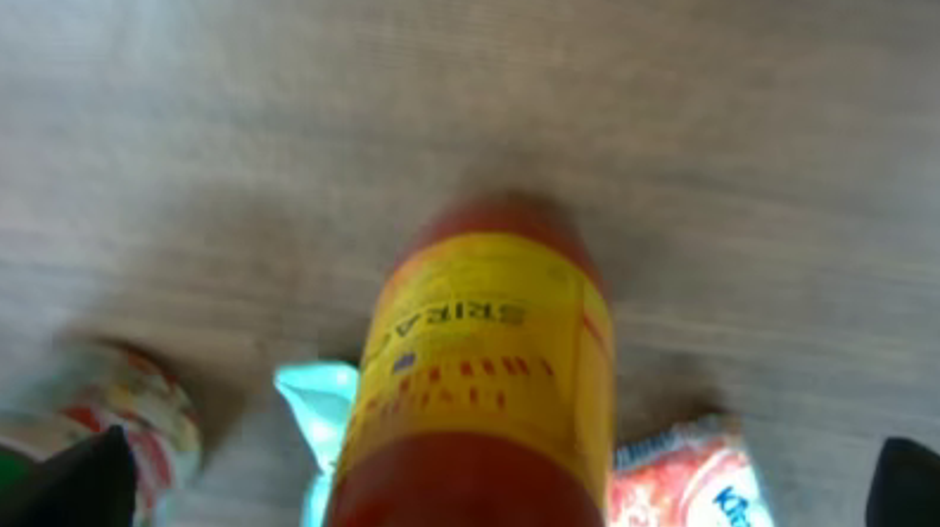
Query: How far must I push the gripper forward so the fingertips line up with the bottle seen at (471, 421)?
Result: around 26 mm
